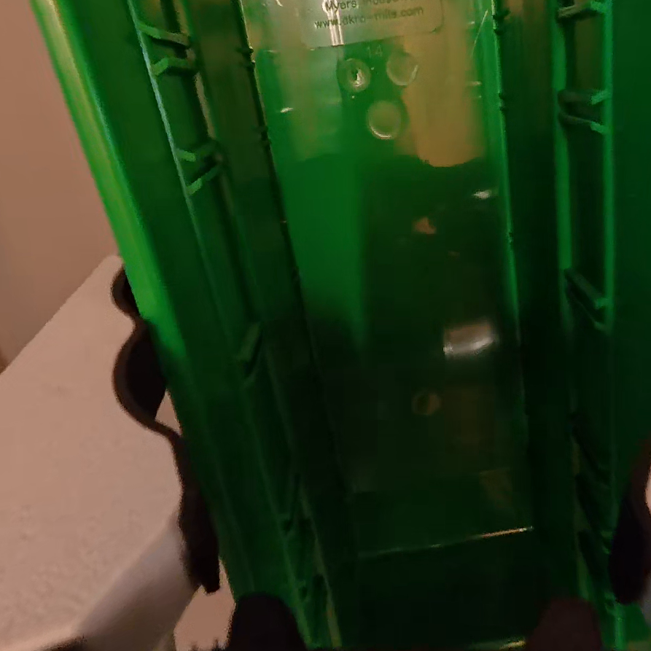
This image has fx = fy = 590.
> what depth is the spot at pixel (463, 342) at
In m, please. Round it.
From the viewpoint of this photo, the spot at pixel (463, 342) is 0.20 metres away.
> hey which is further back, the spot at pixel (402, 536) or the spot at pixel (186, 293)
Checking the spot at pixel (402, 536) against the spot at pixel (186, 293), the farther from the camera turns out to be the spot at pixel (402, 536).
> Is the spot at pixel (127, 615) set back farther from the camera than the spot at pixel (599, 599)?
No
> the camera and the spot at pixel (111, 276) less than 0.09 metres apart?
No
> Estimate the real-world distance between the spot at pixel (402, 536) and the spot at pixel (127, 615). In m, please. Round it.
The actual distance between the spot at pixel (402, 536) and the spot at pixel (127, 615) is close to 0.18 metres.
> Along the viewing direction, how far away is the spot at pixel (360, 175) (m)? Round it.
From where the picture was taken, the spot at pixel (360, 175) is about 0.18 metres away.
> Using depth, how far is the spot at pixel (111, 276) from the spot at pixel (360, 175) (m)? Round it.
The actual distance between the spot at pixel (111, 276) and the spot at pixel (360, 175) is close to 0.09 metres.
